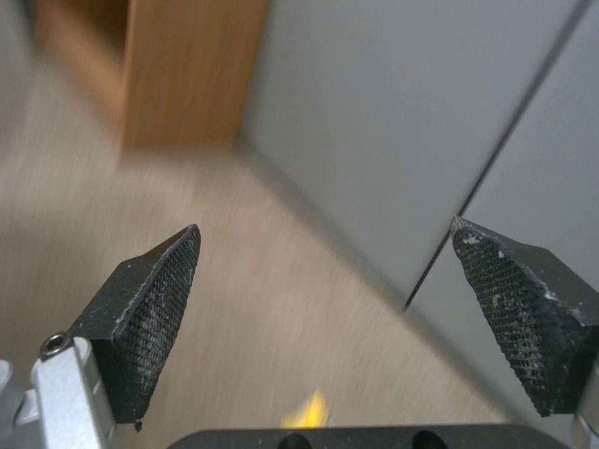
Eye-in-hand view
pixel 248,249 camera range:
55.6 cm
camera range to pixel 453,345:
57.2 cm
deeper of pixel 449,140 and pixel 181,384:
pixel 449,140
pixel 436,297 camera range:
57.4 cm
